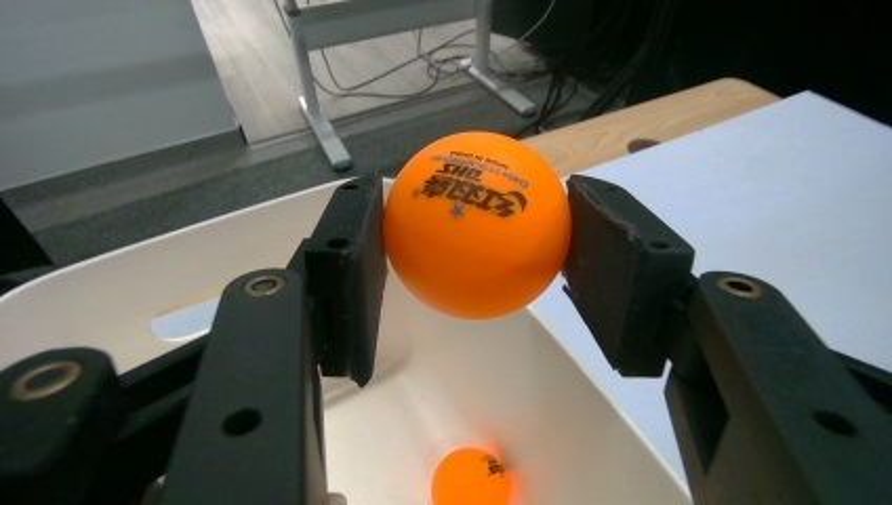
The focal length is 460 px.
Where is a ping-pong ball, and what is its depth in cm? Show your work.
Pixel: (472, 480)
Endpoints: (434, 476), (508, 476)
Size in pixels = 508 - 434 = 74 px
Physical size ≈ 3.7 cm
Depth = focal length × physical size / size in pixels = 460 × 3.7 / 74 = 23.0 cm
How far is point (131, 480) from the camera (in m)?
0.063
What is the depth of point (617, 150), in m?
0.525
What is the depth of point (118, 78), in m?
1.301
